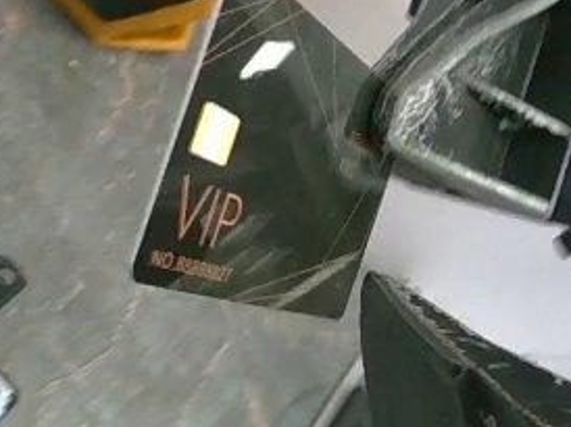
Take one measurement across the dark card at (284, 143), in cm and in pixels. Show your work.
Physical span ≈ 5.5 cm
Opposite edges: (235, 301), (321, 25)
Apparent span = √((321 − 235)² + (301 − 25)²) = 289 px
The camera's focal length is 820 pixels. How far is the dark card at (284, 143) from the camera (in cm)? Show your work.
Distance = focal length × physical span / apparent span = 820 × 5.5 / 289 = 15.6 cm
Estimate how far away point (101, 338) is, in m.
0.498
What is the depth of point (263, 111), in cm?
14.5
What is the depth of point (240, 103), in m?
0.139
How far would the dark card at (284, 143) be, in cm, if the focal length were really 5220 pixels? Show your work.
Distance = focal length × physical span / apparent span = 5220 × 5.5 / 289 = 99.3 cm
